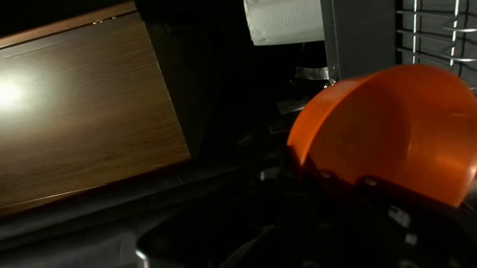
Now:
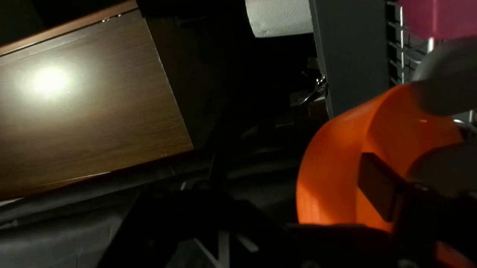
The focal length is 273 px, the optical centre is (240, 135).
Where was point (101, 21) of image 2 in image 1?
[92, 23]
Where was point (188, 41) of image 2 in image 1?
[177, 49]
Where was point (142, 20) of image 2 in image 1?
[141, 23]
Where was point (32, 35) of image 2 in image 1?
[8, 36]
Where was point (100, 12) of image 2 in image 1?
[92, 13]
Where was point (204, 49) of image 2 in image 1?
[190, 57]
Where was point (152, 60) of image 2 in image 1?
[150, 65]
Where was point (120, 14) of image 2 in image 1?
[115, 16]
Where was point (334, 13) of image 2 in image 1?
[349, 19]
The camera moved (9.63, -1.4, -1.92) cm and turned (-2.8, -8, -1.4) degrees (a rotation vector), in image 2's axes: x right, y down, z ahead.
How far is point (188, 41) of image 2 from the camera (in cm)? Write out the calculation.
Match in image 1: (177, 49)
Lens distortion: small
Without the rotation = (177, 49) rotated by (2.8, 8, 1.4) degrees = (218, 35)
Disparity in x = 218 − 188 = 30 px
Pixels from centre = 218 − 240 = -22 px
Depth = (focal length × move right − pixels from centre × move ahead) ÷ disparity = (273 × 9.63 − (-22) × (-1.92)) ÷ 30 = (2628.99 − 42.24) ÷ 30 = 2586.75 ÷ 30 = 86.2 cm
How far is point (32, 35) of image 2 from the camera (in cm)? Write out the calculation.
Match in image 1: (8, 36)
Lens distortion: small
Without the rotation = (8, 36) rotated by (2.8, 8, 1.4) degrees = (66, 26)
Disparity in x = 66 − 32 = 34 px
Pixels from centre = 66 − 240 = -174 px
Depth = (focal length × move right − pixels from centre × move ahead) ÷ disparity = (273 × 9.63 − (-174) × (-1.92)) ÷ 34 = (2628.99 − 334.08) ÷ 34 = 2294.91 ÷ 34 = 67.5 cm
